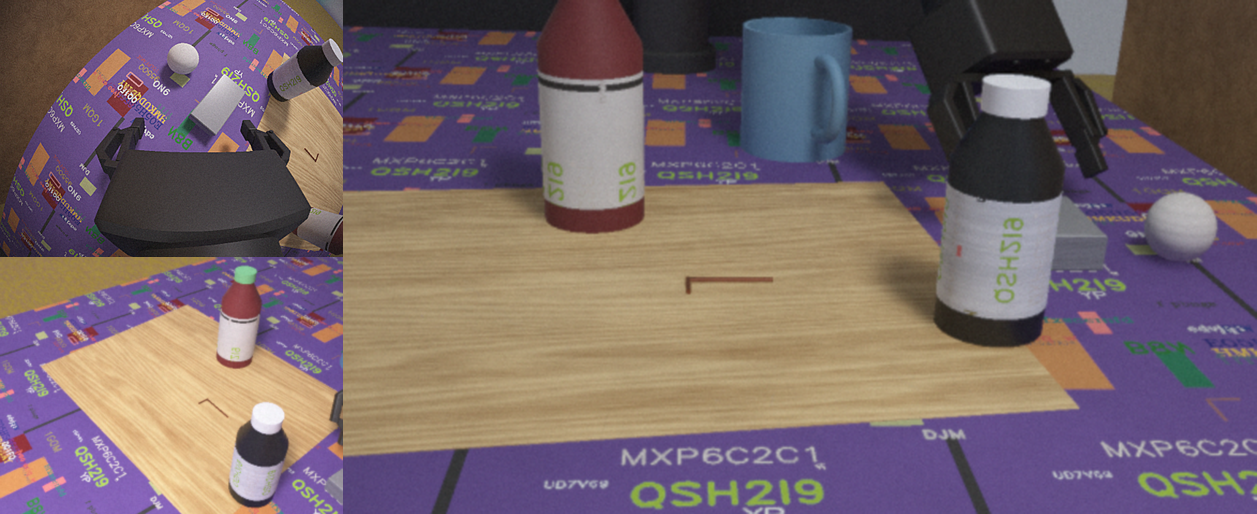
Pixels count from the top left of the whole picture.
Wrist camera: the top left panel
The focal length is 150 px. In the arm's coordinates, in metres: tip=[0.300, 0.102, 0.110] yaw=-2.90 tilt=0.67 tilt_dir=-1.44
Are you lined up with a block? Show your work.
Block: pixel (217, 105)
Where the gripper would land if it went straight down: (190, 128)
Offset right in the picture ≈ 0.028 m
Offset up in the picture ≈ 0.025 m
Picture right, in the arm's axes = (cos(yaw), sin(yaw)) = (cos(-2.90), sin(-2.90)) = (-0.971, -0.239)
Picture up, in the arm's axes = (-sin(yaw), cos(yaw)) = (0.239, -0.971)
Move = offset right × picture right + offset up × picture up = 0.028 × (-0.971, -0.239) + 0.025 × (0.239, -0.971) = (-0.021, -0.031) m
Target = tip + move = (0.300, 0.102) + (-0.021, -0.031) = (0.279, 0.071) m
Distance to move = √((-0.021)² + (-0.031)²) = 0.037 m
Lined up (within 0.02 m)? 0.037 ≥ 0.02, so no
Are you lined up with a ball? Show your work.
Ball: pixel (183, 59)
Where the gripper would land if it went straight down: (190, 128)
Offset right in the picture ≈ -0.014 m
Offset up in the picture ≈ 0.072 m
Picture right, in the arm's axes = (cos(yaw), sin(yaw)) = (cos(-2.90), sin(-2.90)) = (-0.971, -0.239)
Picture up, in the arm's axes = (-sin(yaw), cos(yaw)) = (0.239, -0.971)
Move = offset right × picture right + offset up × picture up = -0.014 × (-0.971, -0.239) + 0.072 × (0.239, -0.971) = (0.031, -0.067) m
Target = tip + move = (0.300, 0.102) + (0.031, -0.067) = (0.331, 0.035) m
Distance to move = √(0.031² + (-0.067)²) = 0.074 m
Lined up (within 0.02 m)? 0.074 ≥ 0.02, so no
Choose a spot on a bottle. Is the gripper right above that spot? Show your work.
Bottle: pixel (304, 71)
Where the gripper would land if it went straight down: (190, 128)
Offset right in the picture ≈ 0.125 m
Offset up in the picture ≈ 0.058 m
Picture right, in the arm's axes = (cos(yaw), sin(yaw)) = (cos(-2.90), sin(-2.90)) = (-0.971, -0.239)
Picture up, in the arm's axes = (-sin(yaw), cos(yaw)) = (0.239, -0.971)
Move = offset right × picture right + offset up × picture up = 0.125 × (-0.971, -0.239) + 0.058 × (0.239, -0.971) = (-0.108, -0.086) m
Target = tip + move = (0.300, 0.102) + (-0.108, -0.086) = (0.192, 0.016) m
Distance to move = √((-0.108)² + (-0.086)²) = 0.138 m
Lined up (within 0.02 m)? 0.138 ≥ 0.02, so no
